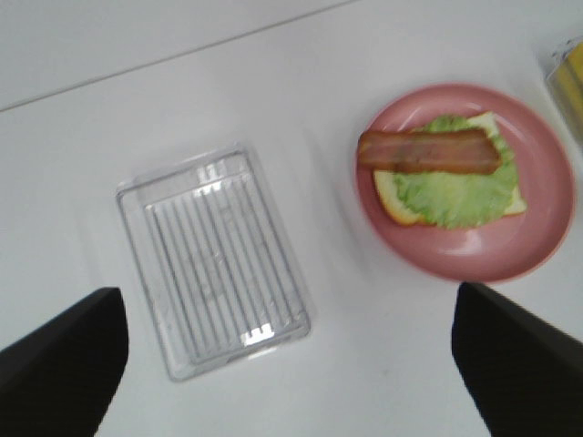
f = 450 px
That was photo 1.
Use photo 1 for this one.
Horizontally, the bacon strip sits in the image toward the right.
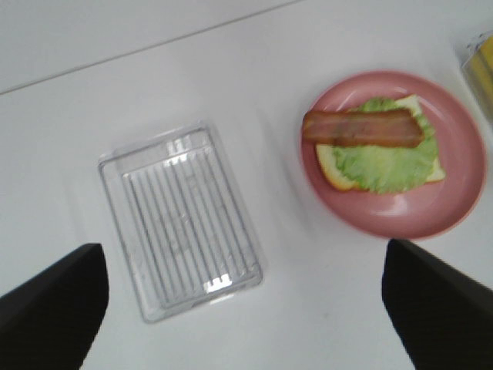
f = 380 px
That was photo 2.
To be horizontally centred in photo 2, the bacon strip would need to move left.
